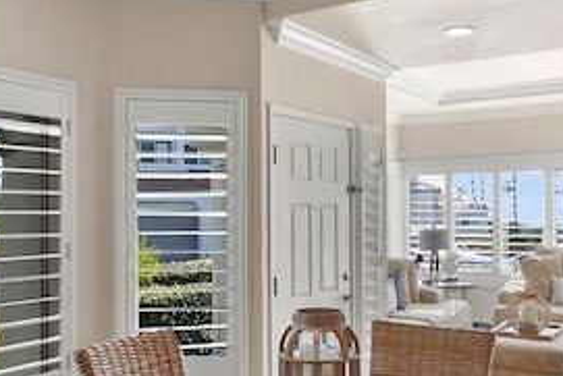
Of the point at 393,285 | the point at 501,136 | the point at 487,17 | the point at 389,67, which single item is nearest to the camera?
the point at 487,17

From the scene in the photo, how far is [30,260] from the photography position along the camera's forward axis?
9.75ft

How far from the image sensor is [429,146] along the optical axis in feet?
27.8

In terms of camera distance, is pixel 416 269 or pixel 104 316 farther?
pixel 416 269

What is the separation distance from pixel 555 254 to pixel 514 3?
4481 millimetres

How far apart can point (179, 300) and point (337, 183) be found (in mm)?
1312

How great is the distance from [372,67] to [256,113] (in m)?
1.48

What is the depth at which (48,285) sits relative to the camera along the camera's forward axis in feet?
10.0

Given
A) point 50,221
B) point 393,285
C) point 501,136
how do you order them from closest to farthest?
point 50,221 → point 393,285 → point 501,136

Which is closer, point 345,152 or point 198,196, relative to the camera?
point 198,196

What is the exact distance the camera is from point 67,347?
122 inches

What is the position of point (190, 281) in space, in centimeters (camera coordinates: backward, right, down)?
(-341, -46, 47)

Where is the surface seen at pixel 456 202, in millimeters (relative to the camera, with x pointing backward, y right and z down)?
(-8295, 2125, 179)

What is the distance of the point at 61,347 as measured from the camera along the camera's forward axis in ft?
10.1

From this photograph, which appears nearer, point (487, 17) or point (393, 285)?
point (487, 17)

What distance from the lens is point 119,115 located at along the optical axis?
3.32m

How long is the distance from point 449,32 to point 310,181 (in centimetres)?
121

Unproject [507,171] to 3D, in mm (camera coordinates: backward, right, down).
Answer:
(-7926, 2631, -192)

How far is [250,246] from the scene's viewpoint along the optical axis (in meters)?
3.46

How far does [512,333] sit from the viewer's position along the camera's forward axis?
17.6ft

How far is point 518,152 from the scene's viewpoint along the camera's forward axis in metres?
7.86

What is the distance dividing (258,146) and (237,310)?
0.84m

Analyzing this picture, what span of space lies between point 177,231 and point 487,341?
167cm
